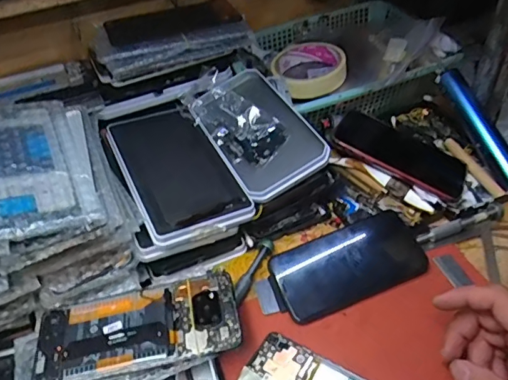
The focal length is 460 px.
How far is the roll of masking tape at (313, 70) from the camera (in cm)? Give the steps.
Edges: (270, 69), (347, 69)
Real size ≈ 9.9 cm
Size in pixels = 347 − 270 = 77 px
Depth = focal length × real size ÷ size in pixels = 460 × 9.9 ÷ 77 = 59.1 cm
